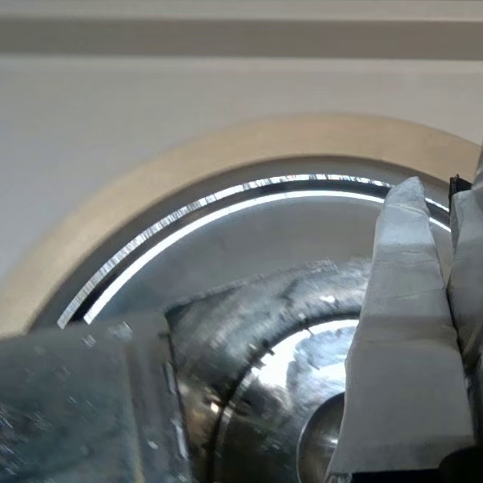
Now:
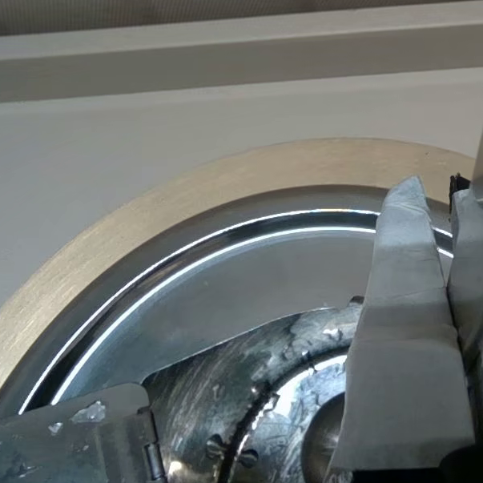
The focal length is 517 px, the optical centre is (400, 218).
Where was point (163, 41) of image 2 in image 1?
[201, 12]
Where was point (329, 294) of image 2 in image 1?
[331, 250]
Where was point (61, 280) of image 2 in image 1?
[96, 217]
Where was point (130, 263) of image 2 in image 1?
[158, 208]
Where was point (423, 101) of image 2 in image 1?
[431, 88]
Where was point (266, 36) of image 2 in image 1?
[294, 16]
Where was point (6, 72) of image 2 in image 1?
[58, 28]
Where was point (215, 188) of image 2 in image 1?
[237, 149]
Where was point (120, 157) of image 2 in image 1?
[154, 114]
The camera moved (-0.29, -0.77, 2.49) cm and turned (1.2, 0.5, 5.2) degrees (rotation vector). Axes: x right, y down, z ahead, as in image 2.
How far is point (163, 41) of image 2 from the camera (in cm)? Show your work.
Match in image 1: (201, 12)
Lens distortion: small
Without the rotation = (201, 12) rotated by (-1.2, -0.5, -5.2) degrees = (180, 43)
Shift in x = 180 - 163 = 17 px
Pixels from centre = 180 - 400 = -220 px
Depth = (focal length * move right - pixels from centre * move ahead) / shift = (517 * (-0.29) - (-220) * 2.49) / 17 = (-149.93 - (-547.8)) / 17 = 397.87 / 17 = 23.4 cm
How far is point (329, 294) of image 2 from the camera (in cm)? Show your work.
Match in image 1: (331, 250)
Lens distortion: small
Without the rotation = (331, 250) rotated by (-1.2, -0.5, -5.2) degrees = (330, 267)
Shift in y = 267 - 294 = -27 px
Pixels from centre = 267 - 218 = 49 px
Depth = (focal length * move down - pixels from centre * move ahead) / shift = (517 * (-0.77) - 49 * 2.49) / (-27) = (-398.09 - 122.01) / (-27) = -520.1 / (-27) = 19.3 cm
